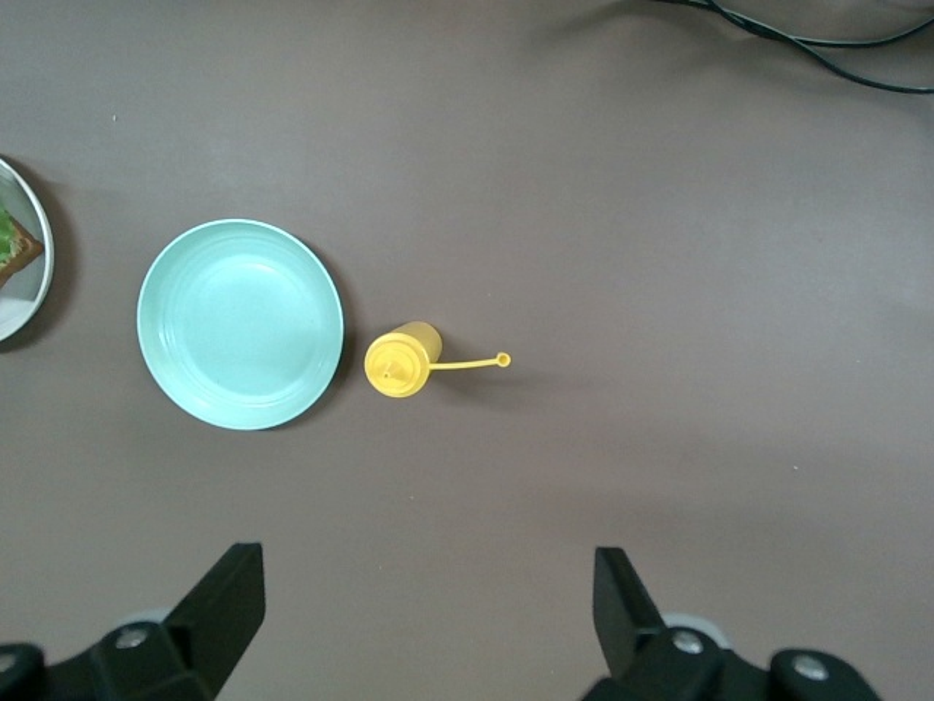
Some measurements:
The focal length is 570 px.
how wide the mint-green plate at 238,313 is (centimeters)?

20

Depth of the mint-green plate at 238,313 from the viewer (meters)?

0.55

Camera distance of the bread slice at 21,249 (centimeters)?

54

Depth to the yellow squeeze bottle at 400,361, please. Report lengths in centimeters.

40

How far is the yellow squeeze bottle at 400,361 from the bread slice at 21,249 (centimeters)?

42

